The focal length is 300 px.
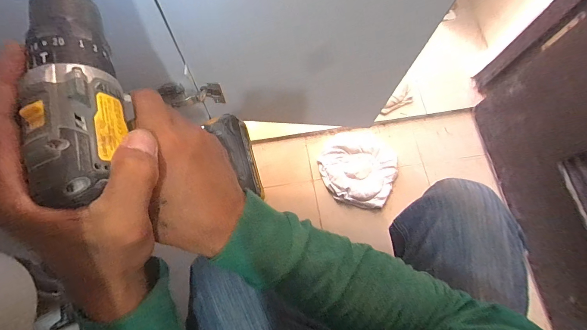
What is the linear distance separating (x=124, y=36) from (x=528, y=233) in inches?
34.13

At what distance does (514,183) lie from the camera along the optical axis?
717mm

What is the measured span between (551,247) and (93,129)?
83.8cm

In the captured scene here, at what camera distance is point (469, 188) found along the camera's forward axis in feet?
1.456

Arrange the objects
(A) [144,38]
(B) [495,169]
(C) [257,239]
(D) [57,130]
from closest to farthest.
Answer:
(D) [57,130], (C) [257,239], (A) [144,38], (B) [495,169]

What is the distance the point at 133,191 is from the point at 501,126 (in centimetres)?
82.3

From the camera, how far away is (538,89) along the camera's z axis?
2.006 feet

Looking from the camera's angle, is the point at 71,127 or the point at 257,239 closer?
the point at 71,127

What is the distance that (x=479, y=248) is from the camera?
411mm

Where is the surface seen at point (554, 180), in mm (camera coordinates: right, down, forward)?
(529, 32, 614)

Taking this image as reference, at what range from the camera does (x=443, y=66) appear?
963 mm

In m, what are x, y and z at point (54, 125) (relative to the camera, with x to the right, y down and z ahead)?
(-0.131, -0.022, 0.167)

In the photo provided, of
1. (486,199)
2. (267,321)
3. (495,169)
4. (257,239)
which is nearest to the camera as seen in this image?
(257,239)

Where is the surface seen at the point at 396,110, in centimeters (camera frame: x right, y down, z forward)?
(28.6, -15.0, 84.3)

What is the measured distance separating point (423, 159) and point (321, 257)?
634mm

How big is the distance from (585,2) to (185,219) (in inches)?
26.87

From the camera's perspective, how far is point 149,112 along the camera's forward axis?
21.7 centimetres

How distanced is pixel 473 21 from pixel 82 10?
99.5 centimetres

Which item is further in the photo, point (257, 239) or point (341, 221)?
point (341, 221)

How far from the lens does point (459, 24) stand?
3.034ft

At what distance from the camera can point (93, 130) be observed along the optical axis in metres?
0.175

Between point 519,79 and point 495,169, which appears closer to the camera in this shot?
point 519,79

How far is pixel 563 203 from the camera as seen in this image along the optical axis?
0.617m
